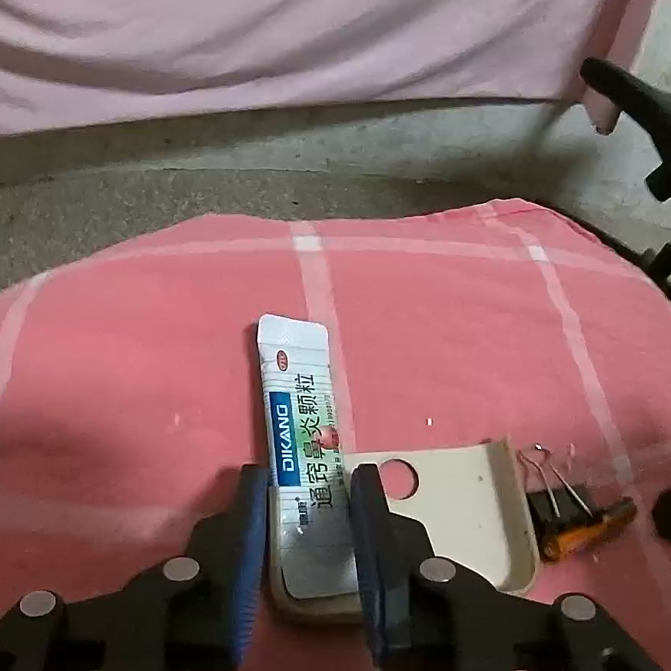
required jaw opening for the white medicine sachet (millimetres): 19
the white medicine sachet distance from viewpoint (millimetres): 134
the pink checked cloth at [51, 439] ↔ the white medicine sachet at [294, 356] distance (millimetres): 71
